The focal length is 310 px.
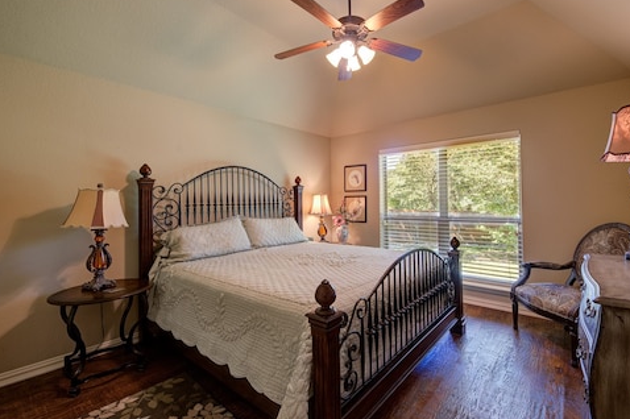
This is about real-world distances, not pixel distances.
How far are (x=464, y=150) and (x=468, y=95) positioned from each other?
68 cm

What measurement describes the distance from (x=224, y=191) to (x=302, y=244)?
45.5 inches

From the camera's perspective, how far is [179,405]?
2.12m

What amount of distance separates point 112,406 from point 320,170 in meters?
3.78

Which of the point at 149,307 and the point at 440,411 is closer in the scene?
the point at 440,411

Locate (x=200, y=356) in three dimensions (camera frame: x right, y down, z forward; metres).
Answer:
(-0.80, 1.04, 2.28)

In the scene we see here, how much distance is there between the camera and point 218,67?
3.26 m

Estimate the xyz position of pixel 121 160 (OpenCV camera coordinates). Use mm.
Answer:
(-1801, -475, 2972)

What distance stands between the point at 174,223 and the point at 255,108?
1707 mm

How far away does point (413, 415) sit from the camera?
6.23ft

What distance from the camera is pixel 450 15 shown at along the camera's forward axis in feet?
8.92

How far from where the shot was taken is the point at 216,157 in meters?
3.72

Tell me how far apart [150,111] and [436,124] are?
3.38m

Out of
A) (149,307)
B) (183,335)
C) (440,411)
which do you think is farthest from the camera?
(149,307)

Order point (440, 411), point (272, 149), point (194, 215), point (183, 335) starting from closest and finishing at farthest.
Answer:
1. point (440, 411)
2. point (183, 335)
3. point (194, 215)
4. point (272, 149)

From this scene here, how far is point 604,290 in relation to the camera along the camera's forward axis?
122 cm

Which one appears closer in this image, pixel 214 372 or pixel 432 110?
pixel 214 372

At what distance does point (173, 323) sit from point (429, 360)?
6.83ft

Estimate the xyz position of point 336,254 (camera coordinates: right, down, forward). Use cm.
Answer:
(23, 44, 305)

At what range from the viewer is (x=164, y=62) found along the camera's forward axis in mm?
2965

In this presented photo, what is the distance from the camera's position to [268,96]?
3880 millimetres

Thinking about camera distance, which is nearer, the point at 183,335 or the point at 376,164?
the point at 183,335

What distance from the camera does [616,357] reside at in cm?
114
